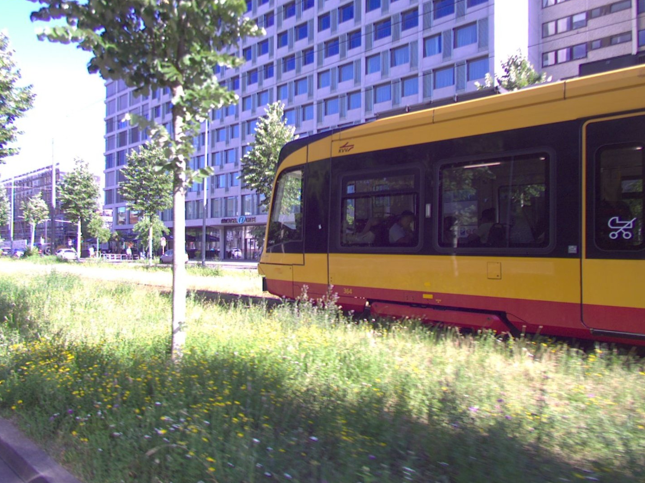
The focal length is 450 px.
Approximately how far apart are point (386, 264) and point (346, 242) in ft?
2.65

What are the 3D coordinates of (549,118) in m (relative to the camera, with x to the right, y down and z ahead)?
(2.76, -1.46, 5.56)

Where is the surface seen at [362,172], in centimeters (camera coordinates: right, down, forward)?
(64, -107, 714)

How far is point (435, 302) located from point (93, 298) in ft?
21.7

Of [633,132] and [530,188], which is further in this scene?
[530,188]

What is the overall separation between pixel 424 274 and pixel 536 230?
1567mm

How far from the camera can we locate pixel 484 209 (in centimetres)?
598

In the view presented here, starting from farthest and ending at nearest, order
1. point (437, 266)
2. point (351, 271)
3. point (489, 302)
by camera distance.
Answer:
point (351, 271)
point (437, 266)
point (489, 302)

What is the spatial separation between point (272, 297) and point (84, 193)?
28800 millimetres

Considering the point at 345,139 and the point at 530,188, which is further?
the point at 345,139

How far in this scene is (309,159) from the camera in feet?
25.9

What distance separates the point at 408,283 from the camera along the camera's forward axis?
6.62 m

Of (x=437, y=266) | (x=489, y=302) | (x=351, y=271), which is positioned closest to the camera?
(x=489, y=302)

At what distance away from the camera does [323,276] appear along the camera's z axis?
7.59 metres

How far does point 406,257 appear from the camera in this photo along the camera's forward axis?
6.64m

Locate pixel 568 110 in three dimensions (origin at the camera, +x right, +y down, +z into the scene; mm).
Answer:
(2917, -1512, 5443)

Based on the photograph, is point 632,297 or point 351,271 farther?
point 351,271

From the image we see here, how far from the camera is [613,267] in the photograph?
5.08m

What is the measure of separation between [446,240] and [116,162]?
79.9 meters

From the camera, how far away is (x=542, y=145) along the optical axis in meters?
5.51

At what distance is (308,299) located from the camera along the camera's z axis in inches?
306

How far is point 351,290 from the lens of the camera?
7266mm

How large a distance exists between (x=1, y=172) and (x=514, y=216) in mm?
12688
